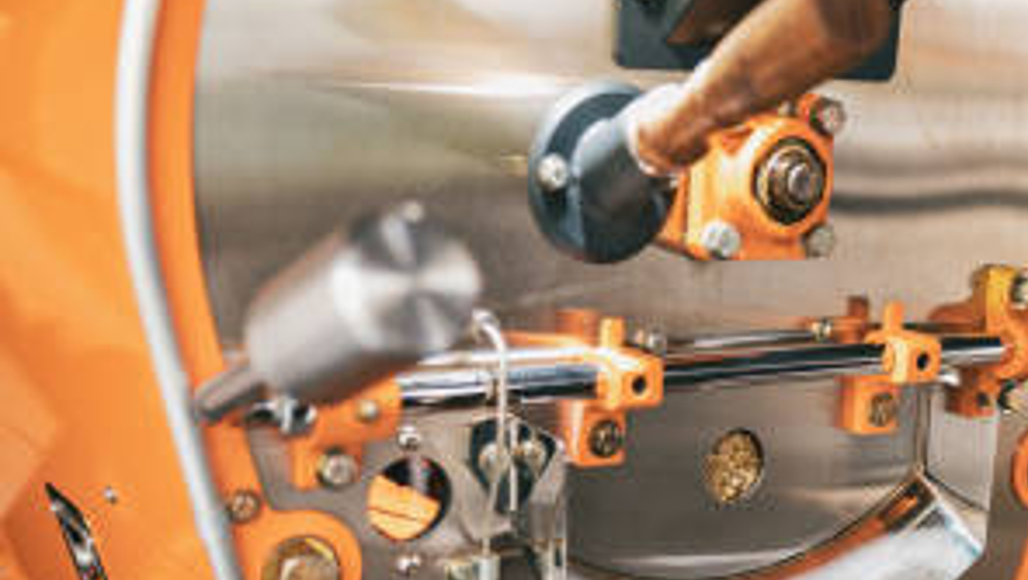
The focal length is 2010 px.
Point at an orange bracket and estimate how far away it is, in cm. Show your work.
Location: (758, 189)
Edges: (678, 251), (835, 109)
Size in pixels = √((835 - 678)² + (251 - 109)²) = 212 px
True size ≈ 10.5 cm
Distance = focal length × true size / size in pixels = 2010 × 10.5 / 212 = 99.6 cm
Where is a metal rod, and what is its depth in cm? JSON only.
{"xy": [678, 369], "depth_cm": 102.7}
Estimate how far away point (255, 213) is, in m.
0.924
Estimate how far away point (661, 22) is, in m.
1.006
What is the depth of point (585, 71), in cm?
99.7
